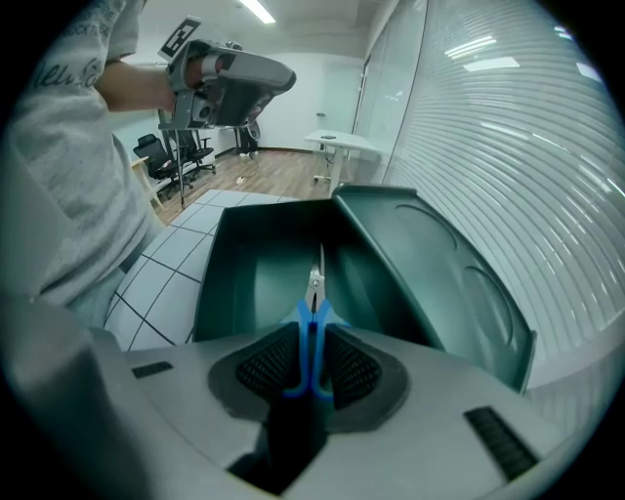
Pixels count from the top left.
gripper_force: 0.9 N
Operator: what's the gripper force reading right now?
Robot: 0.9 N
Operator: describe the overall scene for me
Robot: A wide fisheye view from a gripper shows it working over a table with a white, dark-lined grid surface, with a person in a light printed shirt standing at the left. The room behind has a wood-look floor, black office chairs, a white table and glass or ribbed panels along the right. A ceiling light is on.
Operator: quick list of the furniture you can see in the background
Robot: Black office chairs, a white table
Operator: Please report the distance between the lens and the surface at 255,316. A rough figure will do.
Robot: 13cm
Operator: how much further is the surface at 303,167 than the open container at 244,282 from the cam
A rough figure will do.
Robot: 254cm
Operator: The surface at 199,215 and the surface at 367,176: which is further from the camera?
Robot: The surface at 367,176
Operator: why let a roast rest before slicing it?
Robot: Resting lets the juices redistribute so less runs out when you cut it.
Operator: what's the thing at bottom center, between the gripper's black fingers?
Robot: It's a pair of scissors with blue handles.
